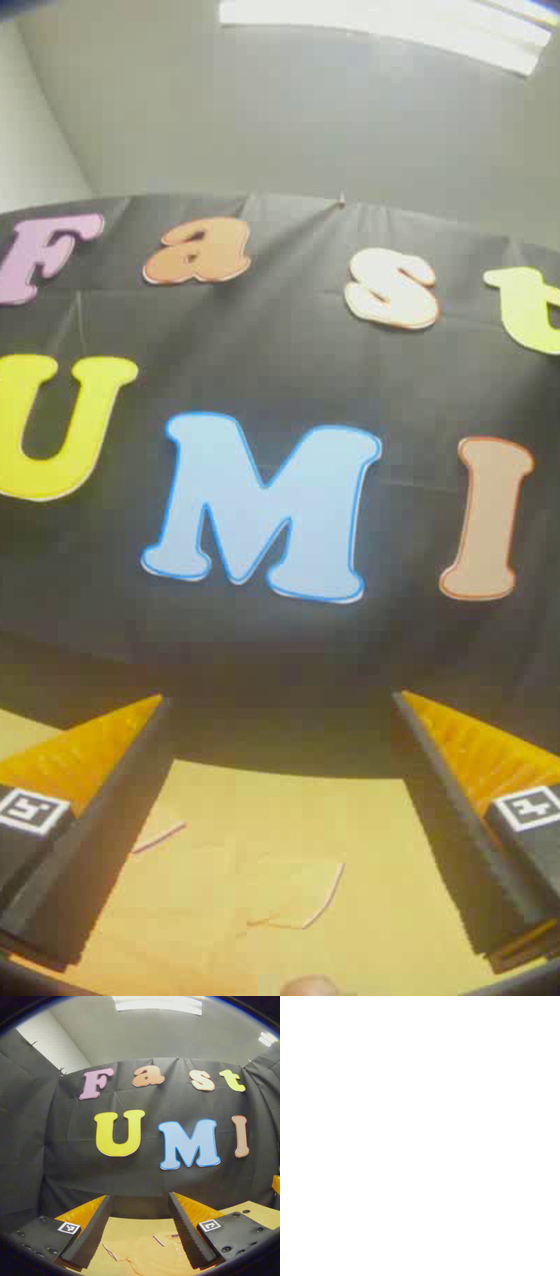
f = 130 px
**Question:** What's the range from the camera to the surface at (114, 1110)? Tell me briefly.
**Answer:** 86.2 cm, roughly.

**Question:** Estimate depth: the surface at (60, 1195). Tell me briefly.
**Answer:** The depth is 72.8 cm.

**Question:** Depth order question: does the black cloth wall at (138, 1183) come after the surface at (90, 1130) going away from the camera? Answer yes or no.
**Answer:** no

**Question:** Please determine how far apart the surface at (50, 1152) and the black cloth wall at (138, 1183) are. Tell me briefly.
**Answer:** Estimated: 76.6 cm.

